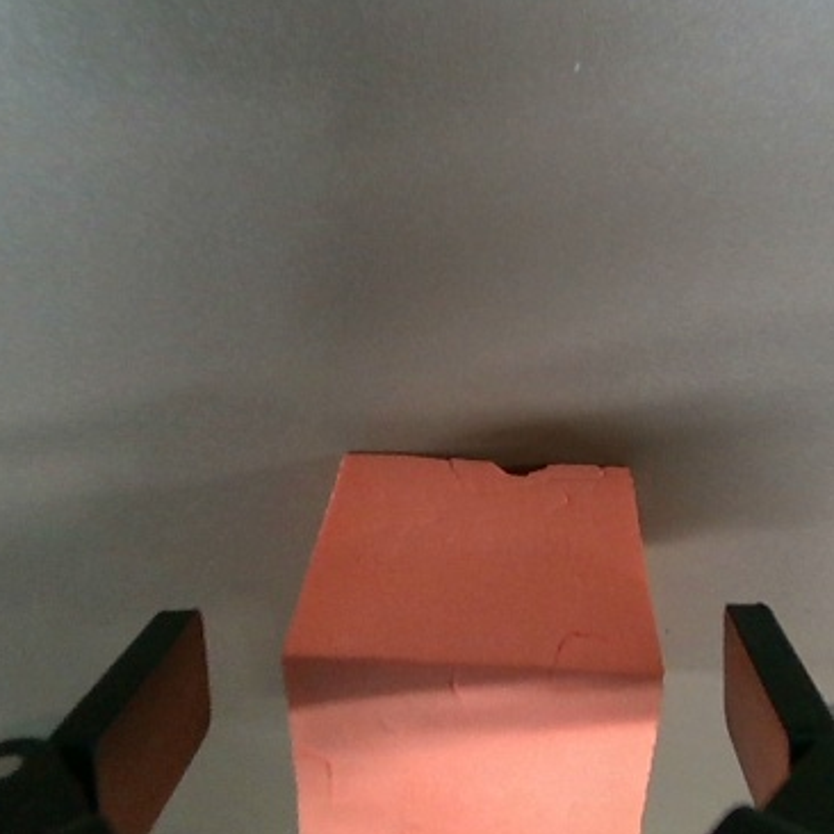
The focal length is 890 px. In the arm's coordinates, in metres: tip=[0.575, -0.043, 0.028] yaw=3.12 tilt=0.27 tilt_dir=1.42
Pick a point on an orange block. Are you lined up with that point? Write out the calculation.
Orange block: pixel (475, 657)
Spot straight below the gripper: (467, 625)
Offset right in the image ≈ 0.004 m
Offset up in the image ≈ 0.015 m (measured in the arm's xy plane; from this camera angle, the point appears below the landing spot)
Image right, in the arm's axes = (cos(yaw), sin(yaw)) = (cos(3.12), sin(3.12)) = (-1.000, 0.022)
Image up, in the arm's axes = (-sin(yaw), cos(yaw)) = (-0.022, -1.000)
Move = offset right · image right + offset up · image up = 0.004 · (-1.000, 0.022) + 0.015 · (-0.022, -1.000) = (-0.004, -0.015) m
New position = tip + move = (0.575, -0.043) + (-0.004, -0.015) = (0.571, -0.058) m
Length of the move = √((-0.004)² + (-0.015)²) = 0.016 m
Lined up (within 0.02 m)? 0.016 < 0.02, so yes
